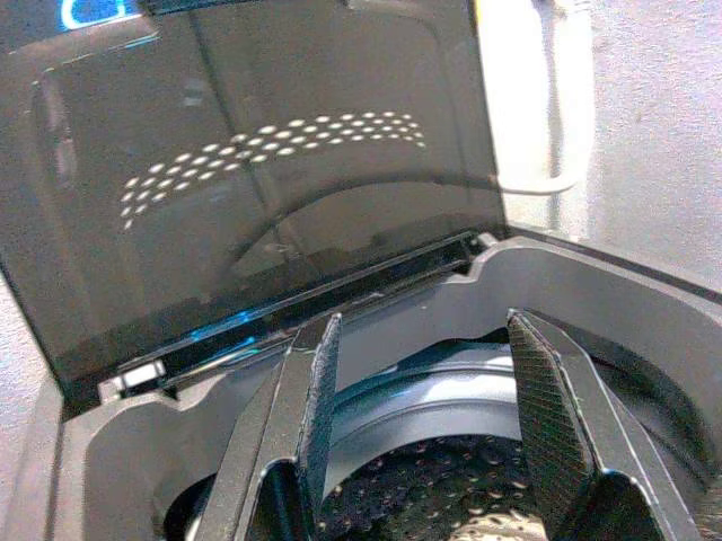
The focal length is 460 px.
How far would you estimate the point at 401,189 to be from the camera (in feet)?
1.523

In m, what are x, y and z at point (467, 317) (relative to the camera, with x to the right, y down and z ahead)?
(0.112, 0.051, 0.498)

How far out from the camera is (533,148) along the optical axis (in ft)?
2.430

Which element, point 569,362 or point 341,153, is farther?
point 341,153

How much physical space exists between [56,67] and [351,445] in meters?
0.428

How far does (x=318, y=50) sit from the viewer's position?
1.265ft

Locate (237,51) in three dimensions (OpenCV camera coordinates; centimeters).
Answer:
(-9.9, -17.1, 35.7)

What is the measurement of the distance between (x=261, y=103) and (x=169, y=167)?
0.294 ft

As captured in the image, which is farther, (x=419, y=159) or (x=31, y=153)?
(x=419, y=159)

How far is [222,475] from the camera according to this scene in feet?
0.219

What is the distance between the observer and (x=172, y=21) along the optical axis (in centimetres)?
33.2

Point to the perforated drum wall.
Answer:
(452, 497)

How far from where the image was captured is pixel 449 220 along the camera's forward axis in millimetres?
500

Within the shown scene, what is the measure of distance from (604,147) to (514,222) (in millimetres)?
385

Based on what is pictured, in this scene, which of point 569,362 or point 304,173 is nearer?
point 569,362

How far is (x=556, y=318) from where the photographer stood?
1.539 ft

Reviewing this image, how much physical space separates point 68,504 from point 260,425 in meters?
0.277

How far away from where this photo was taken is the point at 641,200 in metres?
0.763
